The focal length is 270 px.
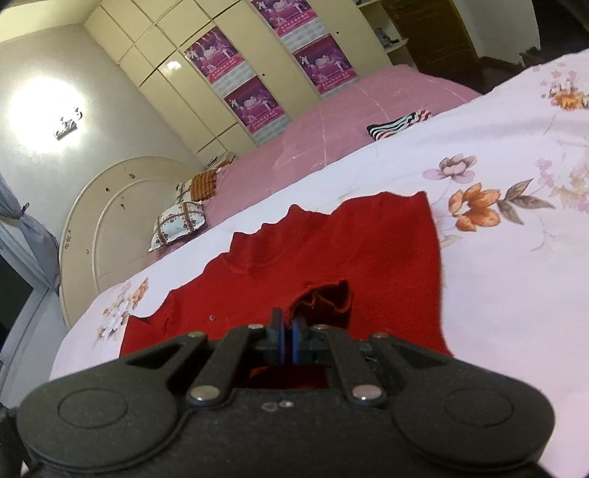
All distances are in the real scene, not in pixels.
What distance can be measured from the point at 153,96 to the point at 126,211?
1420 mm

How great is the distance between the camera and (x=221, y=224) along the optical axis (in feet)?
1.68

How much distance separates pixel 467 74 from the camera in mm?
1989

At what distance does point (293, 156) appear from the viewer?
1233mm

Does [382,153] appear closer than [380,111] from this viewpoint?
Yes

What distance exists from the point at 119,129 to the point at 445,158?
238.4cm

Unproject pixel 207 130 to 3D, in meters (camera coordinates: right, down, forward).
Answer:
(-0.804, -1.205, 2.474)

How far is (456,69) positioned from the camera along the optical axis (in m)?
2.15

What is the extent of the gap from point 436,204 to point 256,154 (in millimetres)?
1875

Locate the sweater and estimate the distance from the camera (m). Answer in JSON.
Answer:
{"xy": [387, 257], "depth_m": 0.215}

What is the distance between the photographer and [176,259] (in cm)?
54.1

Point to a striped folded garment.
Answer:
(398, 125)

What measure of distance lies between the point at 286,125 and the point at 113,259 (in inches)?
75.76

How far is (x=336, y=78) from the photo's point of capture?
209.2 cm

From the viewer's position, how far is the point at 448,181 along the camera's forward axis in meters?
0.24

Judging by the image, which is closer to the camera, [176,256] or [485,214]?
[485,214]

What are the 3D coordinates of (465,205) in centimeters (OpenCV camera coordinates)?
(16.0, -4.1, 20.7)

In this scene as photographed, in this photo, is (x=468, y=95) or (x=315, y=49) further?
(x=315, y=49)

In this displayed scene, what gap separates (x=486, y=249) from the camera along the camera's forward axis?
170mm
